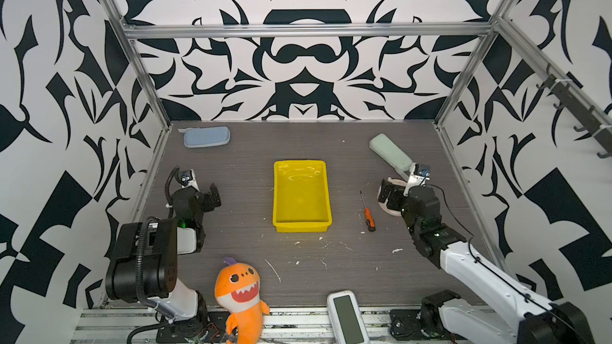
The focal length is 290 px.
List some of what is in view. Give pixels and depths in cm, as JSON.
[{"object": "yellow plastic bin", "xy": [301, 202], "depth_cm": 100.4}, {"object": "white framed tablet device", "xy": [349, 325], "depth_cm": 71.4}, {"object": "orange shark plush toy", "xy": [237, 287], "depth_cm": 73.5}]
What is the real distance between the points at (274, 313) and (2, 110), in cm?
76.5
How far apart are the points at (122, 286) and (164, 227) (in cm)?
10.4
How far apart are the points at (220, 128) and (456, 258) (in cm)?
91.6
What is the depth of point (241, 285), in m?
0.742
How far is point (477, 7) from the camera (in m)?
0.922
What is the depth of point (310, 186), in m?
1.041
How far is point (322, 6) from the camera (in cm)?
91.2
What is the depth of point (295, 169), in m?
1.061
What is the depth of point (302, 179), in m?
1.060
